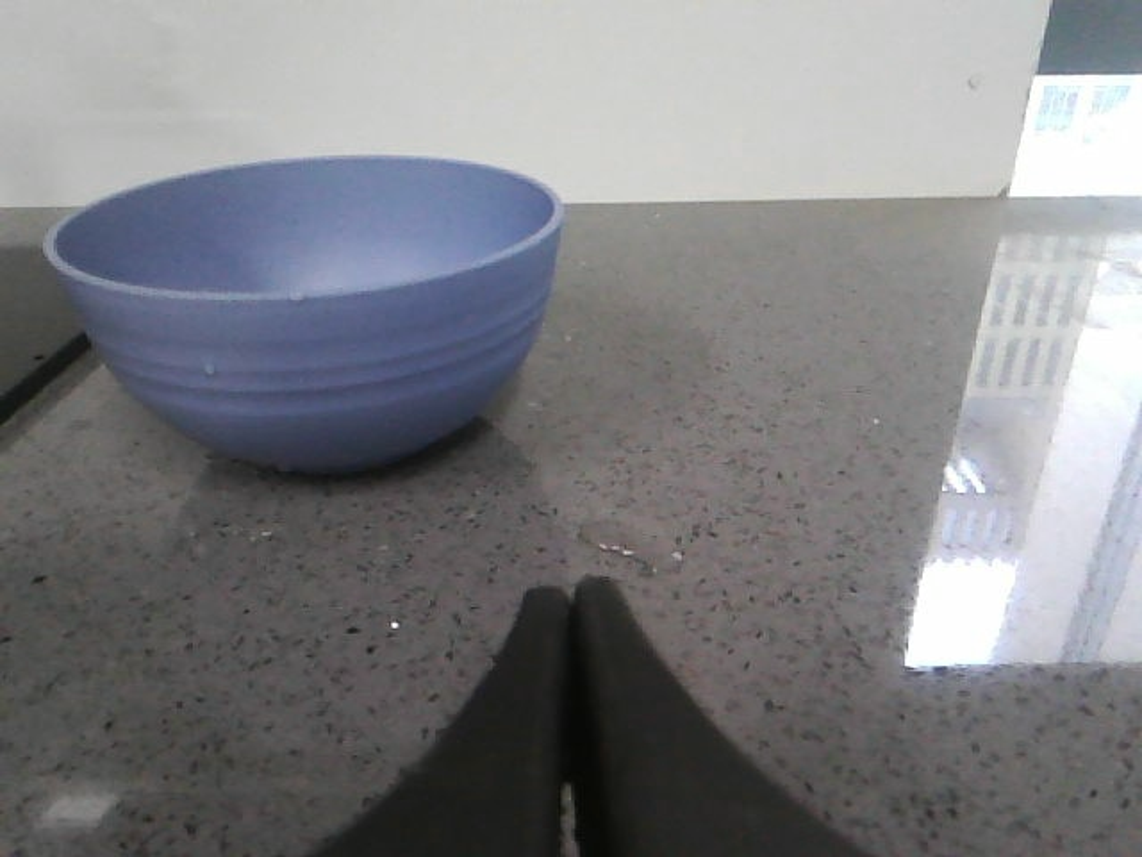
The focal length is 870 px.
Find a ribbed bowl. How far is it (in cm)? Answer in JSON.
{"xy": [314, 313], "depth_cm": 19.8}
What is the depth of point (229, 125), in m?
0.530
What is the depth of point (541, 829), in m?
0.064
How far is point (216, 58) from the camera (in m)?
0.512
